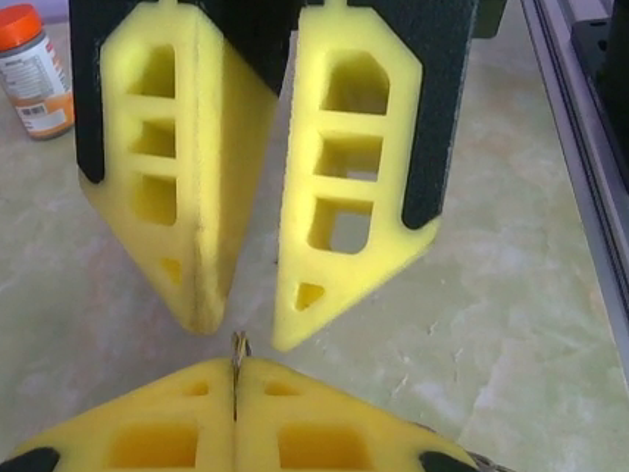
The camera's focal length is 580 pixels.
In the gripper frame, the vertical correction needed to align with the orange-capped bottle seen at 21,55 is 7.3 centimeters down.
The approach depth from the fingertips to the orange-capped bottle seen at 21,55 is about 38.6 centimeters.
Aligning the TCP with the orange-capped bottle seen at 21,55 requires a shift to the left.
